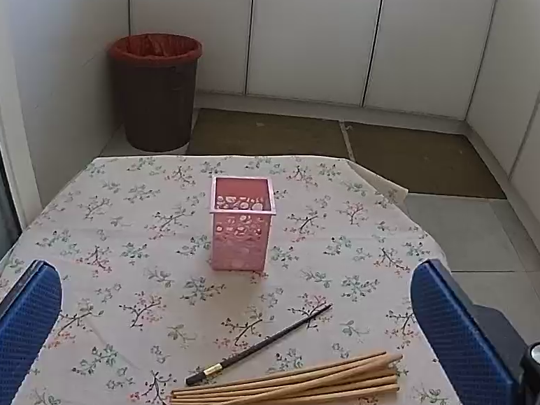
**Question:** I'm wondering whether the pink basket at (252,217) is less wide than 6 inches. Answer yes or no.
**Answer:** Yes

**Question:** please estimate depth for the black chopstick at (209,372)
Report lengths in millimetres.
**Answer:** The black chopstick at (209,372) has a depth from the camera of 408 millimetres.

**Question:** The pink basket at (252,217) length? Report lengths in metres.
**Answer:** The true length of the pink basket at (252,217), not its pixel size, is 0.120 metres.

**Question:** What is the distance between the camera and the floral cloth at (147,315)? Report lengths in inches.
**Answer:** Relative to the camera, the floral cloth at (147,315) sits at a depth of 18.5 inches.

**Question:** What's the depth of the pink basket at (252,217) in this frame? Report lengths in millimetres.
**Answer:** In camera coordinates, the pink basket at (252,217) has a depth of 500 millimetres.

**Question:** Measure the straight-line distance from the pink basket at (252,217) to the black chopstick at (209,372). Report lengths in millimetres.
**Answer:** The direct distance between the pink basket at (252,217) and the black chopstick at (209,372) works out to 184 millimetres.

